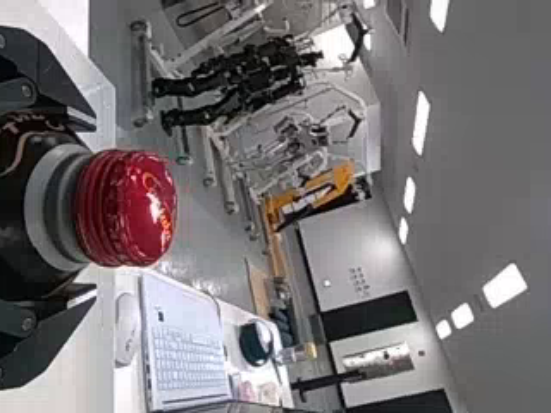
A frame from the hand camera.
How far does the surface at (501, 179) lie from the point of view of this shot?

The camera is 3.75 meters from the surface at (501, 179).

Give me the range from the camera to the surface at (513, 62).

Roughly 3.16 meters from the viewpoint.

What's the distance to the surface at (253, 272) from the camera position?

Approximately 4.33 meters.

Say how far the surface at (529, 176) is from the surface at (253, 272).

It comes to 2.83 meters.

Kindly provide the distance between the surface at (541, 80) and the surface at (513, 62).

I get 0.34 meters.

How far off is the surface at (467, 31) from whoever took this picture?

3.65 meters from the camera.

